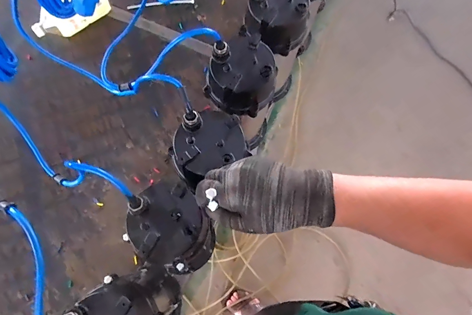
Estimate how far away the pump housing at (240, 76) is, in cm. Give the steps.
Endpoints: (240, 36), (240, 115)
Real size ~ 13.9 cm
Size in pixels = 115 - 36 = 79 px
Focal length ~ 300 px
Distance from the camera = focal length * real size / size in pixels = 300 * 13.9 / 79 = 52.8 cm
